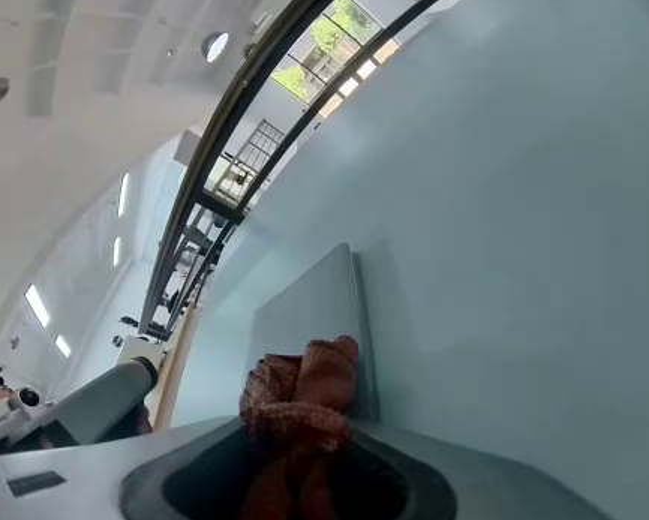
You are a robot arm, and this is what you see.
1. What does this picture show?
A tilted wrist-camera view shows a bunched reddish-brown cloth at a dark gripper opening, against a pale blue-grey surface in a bright indoor room.
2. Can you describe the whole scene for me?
The view is tilted, with a bunched, reddish-brown textured cloth at the bottom by a dark opening in a grey gripper. A smooth, pale blue-grey surface fills the right side. Beyond it is a bright white room with ceiling lights, dark curved rails or frames, and a window showing green foliage.
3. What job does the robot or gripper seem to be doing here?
Handling a cloth, it seems.
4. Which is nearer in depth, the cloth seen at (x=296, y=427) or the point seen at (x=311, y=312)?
the cloth
